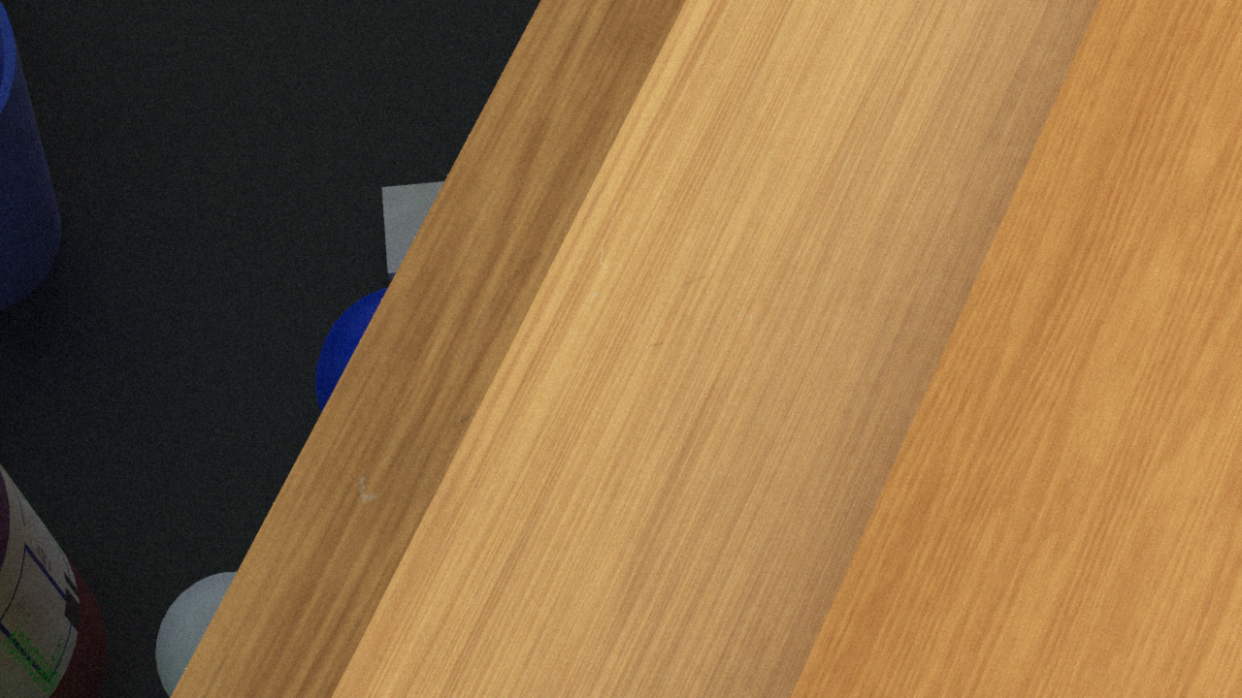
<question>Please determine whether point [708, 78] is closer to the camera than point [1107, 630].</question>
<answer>yes</answer>
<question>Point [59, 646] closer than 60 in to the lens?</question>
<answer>yes</answer>
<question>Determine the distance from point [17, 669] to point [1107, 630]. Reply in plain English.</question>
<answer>It's about 32.8 in.</answer>
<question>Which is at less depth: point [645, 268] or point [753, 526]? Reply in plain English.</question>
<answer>That would be point [645, 268].</answer>
